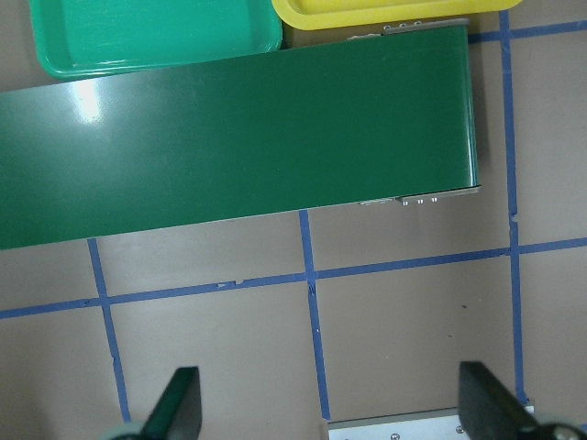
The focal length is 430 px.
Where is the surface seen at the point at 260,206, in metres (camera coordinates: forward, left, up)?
(0.412, 0.034, 0.013)

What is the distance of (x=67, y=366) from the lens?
20.41 inches

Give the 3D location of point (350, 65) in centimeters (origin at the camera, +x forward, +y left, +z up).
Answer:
(39.4, -5.1, 14.3)

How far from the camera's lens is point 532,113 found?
0.467m

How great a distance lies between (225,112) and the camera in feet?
1.316

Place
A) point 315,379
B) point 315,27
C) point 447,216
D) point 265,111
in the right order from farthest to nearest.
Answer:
point 315,379 → point 447,216 → point 315,27 → point 265,111

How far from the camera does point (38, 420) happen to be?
531 millimetres

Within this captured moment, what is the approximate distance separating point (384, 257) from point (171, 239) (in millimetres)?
248

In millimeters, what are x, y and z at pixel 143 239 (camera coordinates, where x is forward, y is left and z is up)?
(492, 175, -23)

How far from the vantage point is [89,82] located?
39.8 cm

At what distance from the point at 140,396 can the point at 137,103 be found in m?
0.352

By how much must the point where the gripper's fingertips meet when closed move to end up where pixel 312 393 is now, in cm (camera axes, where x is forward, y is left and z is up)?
(36.2, -0.9, -15.5)

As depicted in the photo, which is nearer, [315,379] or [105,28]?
[105,28]

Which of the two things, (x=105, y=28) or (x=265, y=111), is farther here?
(x=105, y=28)

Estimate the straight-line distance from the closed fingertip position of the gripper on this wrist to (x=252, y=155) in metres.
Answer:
0.278

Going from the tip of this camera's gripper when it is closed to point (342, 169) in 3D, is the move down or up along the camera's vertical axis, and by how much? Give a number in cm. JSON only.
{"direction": "up", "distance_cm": 10.6}

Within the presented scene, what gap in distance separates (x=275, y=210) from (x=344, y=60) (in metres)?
0.154

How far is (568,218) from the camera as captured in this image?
48.6cm

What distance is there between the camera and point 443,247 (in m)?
0.492

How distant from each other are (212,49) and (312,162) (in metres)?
0.172

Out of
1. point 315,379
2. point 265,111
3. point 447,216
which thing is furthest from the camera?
point 315,379

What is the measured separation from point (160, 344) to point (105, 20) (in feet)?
1.210

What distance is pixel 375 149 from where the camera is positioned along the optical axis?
404 mm

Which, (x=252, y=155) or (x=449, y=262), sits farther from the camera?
(x=449, y=262)

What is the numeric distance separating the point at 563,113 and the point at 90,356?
0.614 metres

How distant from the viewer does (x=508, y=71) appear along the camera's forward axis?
460 millimetres

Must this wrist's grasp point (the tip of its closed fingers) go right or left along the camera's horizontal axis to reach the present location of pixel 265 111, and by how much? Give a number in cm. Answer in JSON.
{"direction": "left", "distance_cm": 4.0}
